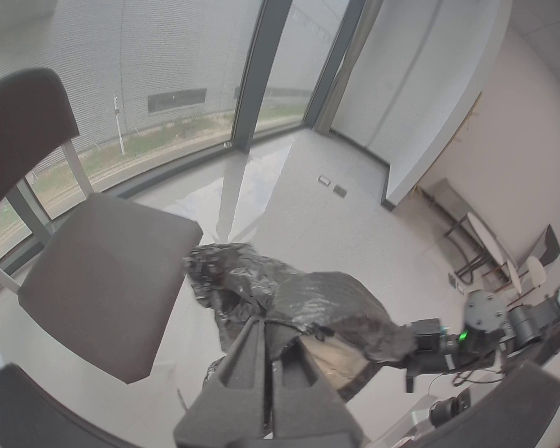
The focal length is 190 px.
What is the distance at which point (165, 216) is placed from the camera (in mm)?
423

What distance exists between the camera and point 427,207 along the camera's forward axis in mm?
2246

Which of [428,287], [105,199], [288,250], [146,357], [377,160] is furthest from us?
[377,160]

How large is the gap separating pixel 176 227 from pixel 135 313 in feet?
0.716

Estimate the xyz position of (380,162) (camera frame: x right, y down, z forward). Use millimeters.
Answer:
(1524, -900, 2586)

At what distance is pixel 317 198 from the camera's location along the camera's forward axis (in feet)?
4.760

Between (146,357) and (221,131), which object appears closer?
(146,357)

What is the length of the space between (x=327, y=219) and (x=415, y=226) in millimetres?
1173

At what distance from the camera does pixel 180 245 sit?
394 millimetres

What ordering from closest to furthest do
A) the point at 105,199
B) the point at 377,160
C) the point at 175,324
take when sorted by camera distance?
the point at 105,199, the point at 175,324, the point at 377,160

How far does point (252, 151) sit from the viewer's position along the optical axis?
5.335 feet

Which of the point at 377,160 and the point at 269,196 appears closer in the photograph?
the point at 269,196

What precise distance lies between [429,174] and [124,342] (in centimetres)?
324.7

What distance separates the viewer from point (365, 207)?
162.2 cm

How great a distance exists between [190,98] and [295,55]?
45.67 inches

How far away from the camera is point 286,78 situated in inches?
59.14

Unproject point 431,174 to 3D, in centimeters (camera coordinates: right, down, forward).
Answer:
(215.8, -67.9, 221.9)

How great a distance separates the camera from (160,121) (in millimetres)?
851

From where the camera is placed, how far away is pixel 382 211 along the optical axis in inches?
66.00

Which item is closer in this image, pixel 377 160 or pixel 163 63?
pixel 163 63

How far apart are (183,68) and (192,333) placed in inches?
51.24

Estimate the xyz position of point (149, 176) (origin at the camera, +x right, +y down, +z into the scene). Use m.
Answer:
(-0.790, -0.287, 0.958)

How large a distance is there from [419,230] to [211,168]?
2.077 metres
